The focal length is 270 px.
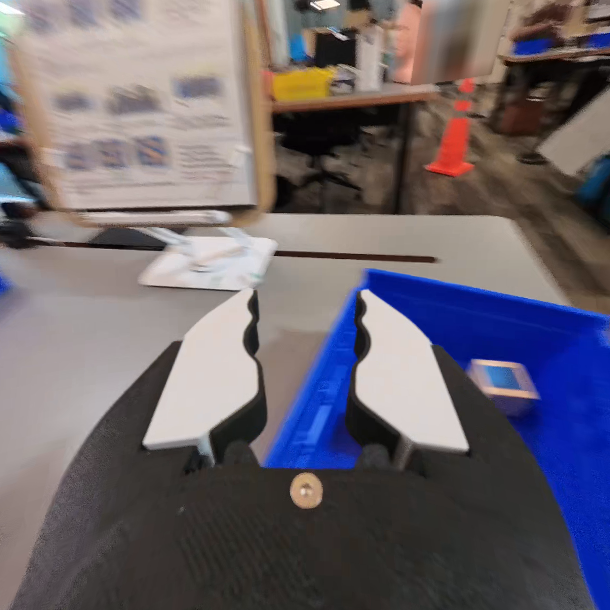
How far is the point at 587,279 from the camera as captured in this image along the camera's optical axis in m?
1.340

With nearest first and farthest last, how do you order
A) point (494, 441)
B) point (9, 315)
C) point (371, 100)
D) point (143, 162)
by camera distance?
point (494, 441)
point (143, 162)
point (9, 315)
point (371, 100)

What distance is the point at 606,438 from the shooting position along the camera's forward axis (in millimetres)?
185

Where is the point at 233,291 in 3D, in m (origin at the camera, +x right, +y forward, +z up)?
(-0.122, 0.457, 0.022)

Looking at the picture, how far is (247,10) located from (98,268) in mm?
509

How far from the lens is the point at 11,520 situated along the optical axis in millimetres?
249

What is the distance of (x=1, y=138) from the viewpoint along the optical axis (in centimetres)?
187.1

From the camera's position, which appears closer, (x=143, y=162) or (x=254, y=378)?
(x=254, y=378)

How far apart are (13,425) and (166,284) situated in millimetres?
262

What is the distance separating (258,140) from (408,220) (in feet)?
1.222

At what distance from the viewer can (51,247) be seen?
25.22 inches

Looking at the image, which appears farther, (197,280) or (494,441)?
(197,280)

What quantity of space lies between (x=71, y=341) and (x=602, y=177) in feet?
9.336

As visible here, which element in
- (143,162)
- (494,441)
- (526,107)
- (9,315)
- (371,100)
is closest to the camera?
(494,441)

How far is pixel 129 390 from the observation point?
0.246 ft

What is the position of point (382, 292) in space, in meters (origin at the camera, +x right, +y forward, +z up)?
(0.090, 0.308, 0.015)

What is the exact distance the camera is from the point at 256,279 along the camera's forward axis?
18.14 inches

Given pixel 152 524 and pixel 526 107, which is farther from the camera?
pixel 526 107

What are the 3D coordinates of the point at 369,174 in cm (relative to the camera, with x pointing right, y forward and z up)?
(64.6, 266.5, 130.7)

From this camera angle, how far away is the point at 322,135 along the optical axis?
6.161ft

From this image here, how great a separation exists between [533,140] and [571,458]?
4058 mm

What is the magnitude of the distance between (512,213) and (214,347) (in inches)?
94.78

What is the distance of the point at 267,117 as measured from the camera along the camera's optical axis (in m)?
0.317
